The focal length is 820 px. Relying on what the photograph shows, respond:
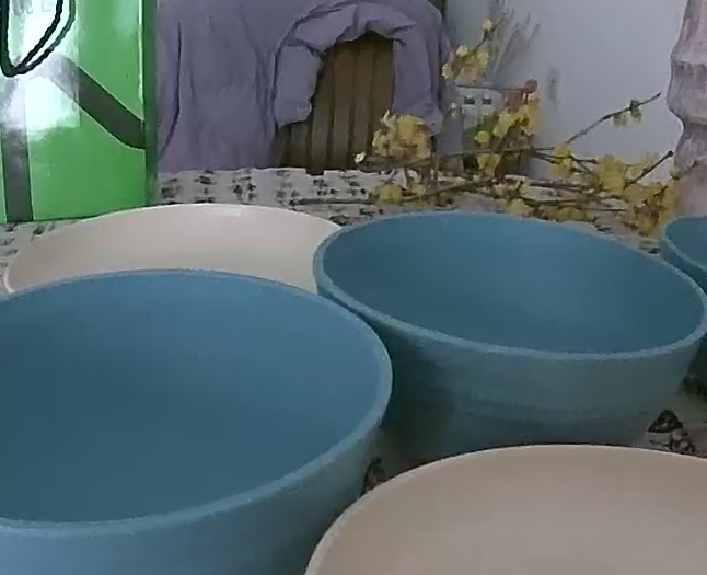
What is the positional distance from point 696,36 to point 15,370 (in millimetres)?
617

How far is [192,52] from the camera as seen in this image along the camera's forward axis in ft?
4.147

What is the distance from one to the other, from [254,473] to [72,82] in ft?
1.437

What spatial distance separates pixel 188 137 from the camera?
1.263 metres

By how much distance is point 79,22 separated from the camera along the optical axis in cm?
58.4

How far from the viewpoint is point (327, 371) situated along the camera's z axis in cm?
26.0

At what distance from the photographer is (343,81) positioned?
1.293 meters

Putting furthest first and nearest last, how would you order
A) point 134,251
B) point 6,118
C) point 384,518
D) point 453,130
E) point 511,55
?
point 511,55 → point 453,130 → point 6,118 → point 134,251 → point 384,518

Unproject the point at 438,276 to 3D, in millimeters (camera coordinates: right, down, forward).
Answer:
(38, -5, 371)

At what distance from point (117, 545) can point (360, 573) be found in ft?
0.187

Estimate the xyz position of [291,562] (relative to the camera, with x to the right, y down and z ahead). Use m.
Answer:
(-0.015, 0.066, 0.190)

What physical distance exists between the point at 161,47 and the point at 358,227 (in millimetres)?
1021

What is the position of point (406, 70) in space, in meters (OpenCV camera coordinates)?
(0.082, -0.348, 1.275)

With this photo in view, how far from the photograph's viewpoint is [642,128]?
1639mm

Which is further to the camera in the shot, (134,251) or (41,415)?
(134,251)

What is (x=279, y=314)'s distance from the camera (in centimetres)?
27.9

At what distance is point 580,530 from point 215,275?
0.499 feet

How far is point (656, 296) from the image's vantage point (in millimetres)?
337

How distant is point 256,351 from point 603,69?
5.761 feet

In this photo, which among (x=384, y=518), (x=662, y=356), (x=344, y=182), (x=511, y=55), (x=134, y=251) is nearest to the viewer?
(x=384, y=518)

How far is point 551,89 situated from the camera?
2128 millimetres

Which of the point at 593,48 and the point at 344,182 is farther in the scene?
the point at 593,48

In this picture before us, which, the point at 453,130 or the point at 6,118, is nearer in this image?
the point at 6,118
